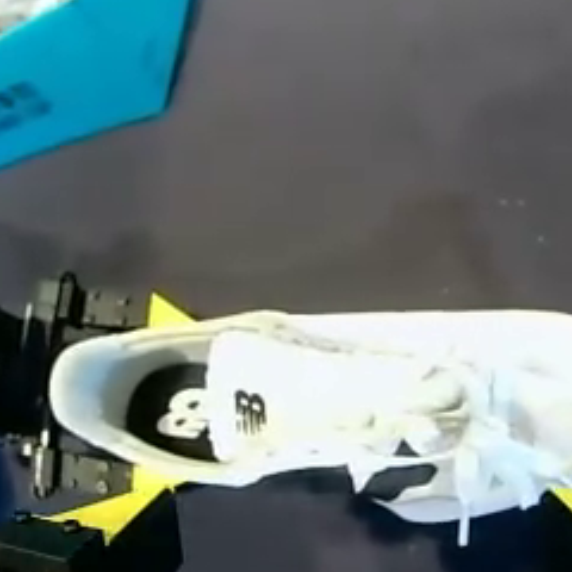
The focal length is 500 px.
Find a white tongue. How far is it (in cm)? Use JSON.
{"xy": [282, 394], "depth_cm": 18.7}
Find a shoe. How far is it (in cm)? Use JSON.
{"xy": [451, 415], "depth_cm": 19.9}
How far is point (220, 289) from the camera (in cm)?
31.6
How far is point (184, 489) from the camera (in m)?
0.289
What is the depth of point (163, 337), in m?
0.226
